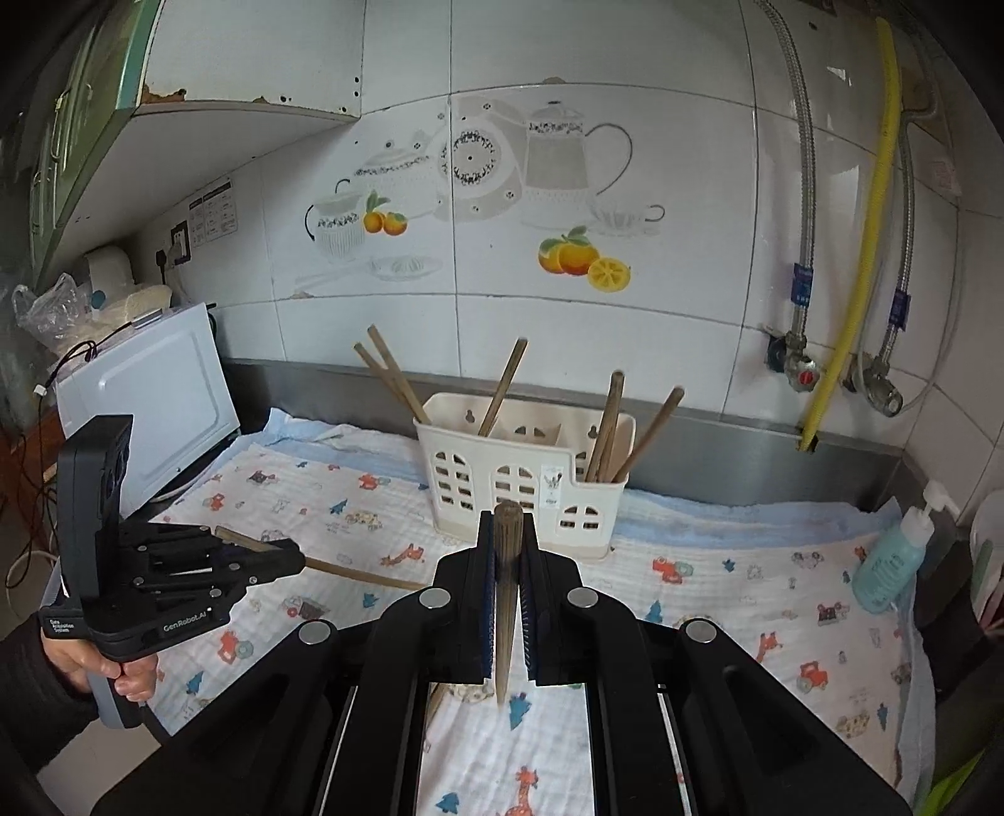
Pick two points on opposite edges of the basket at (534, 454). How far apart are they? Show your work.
Actual size ~ 18.4 cm
Edges: (425, 462), (622, 488)
Size in the image = sqrt((622 - 425)**2 + (488 - 462)**2) = 199 px
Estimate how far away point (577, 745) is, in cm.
21.3
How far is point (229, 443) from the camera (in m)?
0.58
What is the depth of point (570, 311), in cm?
41.0
